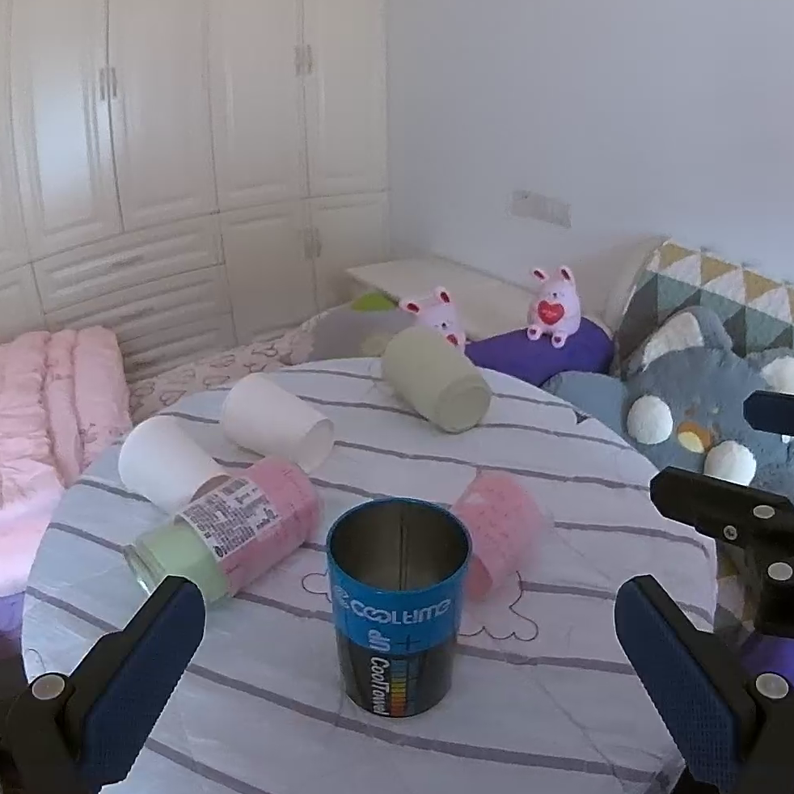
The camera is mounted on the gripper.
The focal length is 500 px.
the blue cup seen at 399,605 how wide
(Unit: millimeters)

Best guess: 57 millimeters.

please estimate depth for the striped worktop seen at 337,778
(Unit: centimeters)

About 21.1 centimeters.

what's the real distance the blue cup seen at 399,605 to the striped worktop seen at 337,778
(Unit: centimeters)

Approximately 11.4 centimeters.

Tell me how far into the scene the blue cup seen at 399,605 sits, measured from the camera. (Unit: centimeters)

Roughly 19.4 centimeters.

